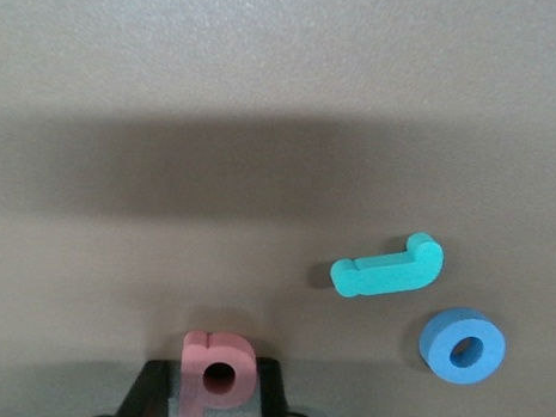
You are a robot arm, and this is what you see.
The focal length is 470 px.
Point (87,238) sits 13.5 centimetres from the camera.
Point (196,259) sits 14.0 centimetres from the camera.
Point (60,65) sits 12.0 centimetres from the camera.
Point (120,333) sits 14.5 centimetres from the camera.
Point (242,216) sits 13.8 centimetres from the camera.
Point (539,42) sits 13.2 centimetres from the camera.
